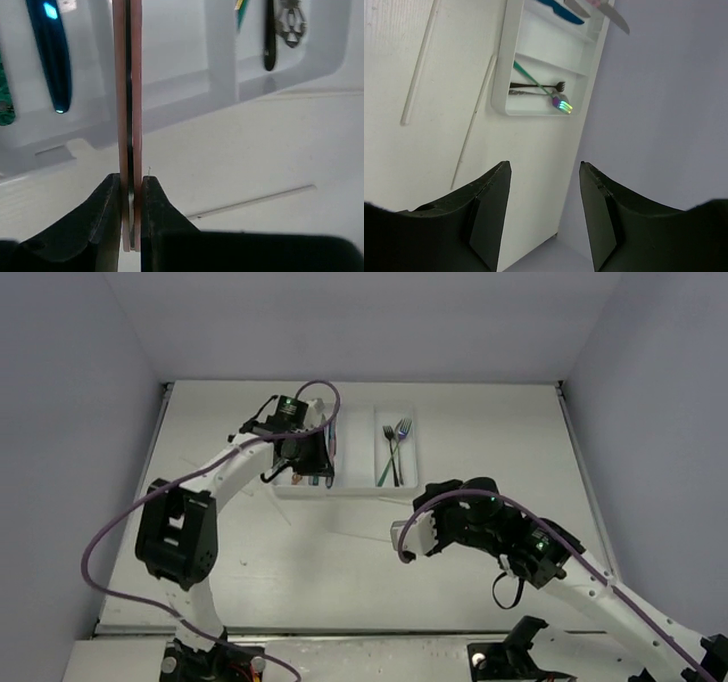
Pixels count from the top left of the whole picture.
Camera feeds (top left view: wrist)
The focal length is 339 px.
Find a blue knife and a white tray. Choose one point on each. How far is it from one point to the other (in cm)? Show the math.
Blue knife: at (47, 18), depth ~ 18.2 cm
White tray: at (42, 160), depth ~ 18.8 cm
Gap across the image ~ 7.8 cm
Depth gap = 18.8 - 18.2 = 0.6 cm
Total distance = sqrt(gap across the image**2 + depth gap**2) = sqrt(7.8**2 + 0.6**2) = 7.8 cm
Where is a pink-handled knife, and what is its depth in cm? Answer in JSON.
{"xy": [129, 61], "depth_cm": 10.2}
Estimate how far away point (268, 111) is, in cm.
29.0
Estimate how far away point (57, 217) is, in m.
0.237
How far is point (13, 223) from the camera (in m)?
0.224
